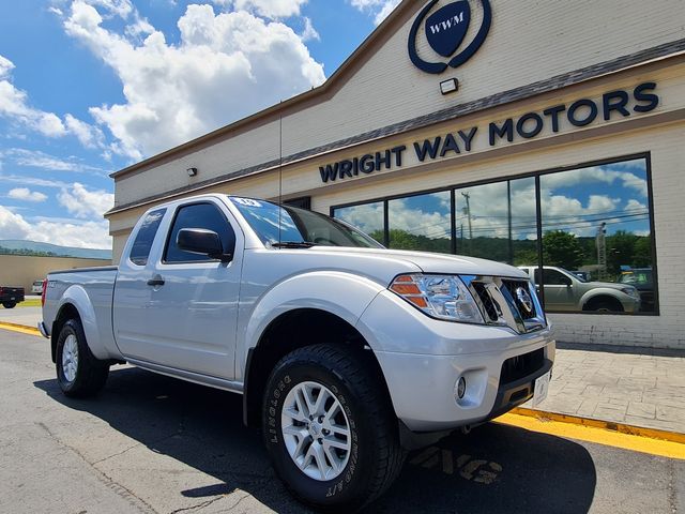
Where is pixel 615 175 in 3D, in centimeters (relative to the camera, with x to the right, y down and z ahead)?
(450, -135, 766)

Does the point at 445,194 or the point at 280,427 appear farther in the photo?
the point at 445,194

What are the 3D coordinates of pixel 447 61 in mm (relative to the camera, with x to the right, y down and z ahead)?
(2222, -4117, 9820)

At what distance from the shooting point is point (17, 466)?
3197mm

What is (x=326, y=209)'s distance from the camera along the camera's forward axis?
11859 millimetres

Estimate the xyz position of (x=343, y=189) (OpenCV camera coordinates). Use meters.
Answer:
(0.01, -1.67, 11.41)

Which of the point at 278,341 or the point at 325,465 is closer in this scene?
the point at 325,465

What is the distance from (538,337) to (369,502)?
1.40m

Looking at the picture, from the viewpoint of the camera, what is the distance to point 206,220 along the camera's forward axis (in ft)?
12.4

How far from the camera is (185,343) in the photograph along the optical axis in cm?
348

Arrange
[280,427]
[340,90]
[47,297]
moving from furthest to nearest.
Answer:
1. [340,90]
2. [47,297]
3. [280,427]

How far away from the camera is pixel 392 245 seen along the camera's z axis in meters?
10.7

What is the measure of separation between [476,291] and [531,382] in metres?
0.64

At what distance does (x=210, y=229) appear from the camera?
371cm

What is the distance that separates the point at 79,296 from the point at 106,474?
7.57 ft

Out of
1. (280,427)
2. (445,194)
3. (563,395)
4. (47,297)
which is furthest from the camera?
(445,194)

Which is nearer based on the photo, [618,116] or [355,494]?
[355,494]

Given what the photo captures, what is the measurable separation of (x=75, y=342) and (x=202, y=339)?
7.66ft

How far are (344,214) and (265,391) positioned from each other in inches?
351

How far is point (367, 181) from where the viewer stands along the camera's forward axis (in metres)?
10.8

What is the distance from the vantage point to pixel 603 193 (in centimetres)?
782

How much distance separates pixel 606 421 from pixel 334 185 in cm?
858

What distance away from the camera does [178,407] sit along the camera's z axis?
455cm
